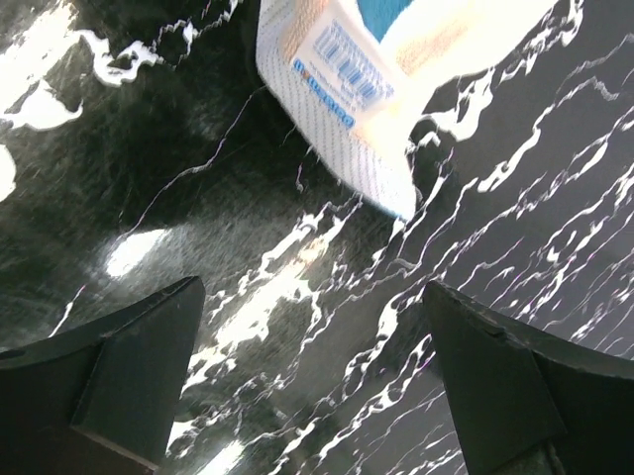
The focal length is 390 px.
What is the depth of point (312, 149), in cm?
18.6
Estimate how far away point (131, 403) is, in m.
0.09
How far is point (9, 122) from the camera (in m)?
0.14
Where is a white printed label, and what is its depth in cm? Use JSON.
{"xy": [340, 61], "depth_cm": 12.3}
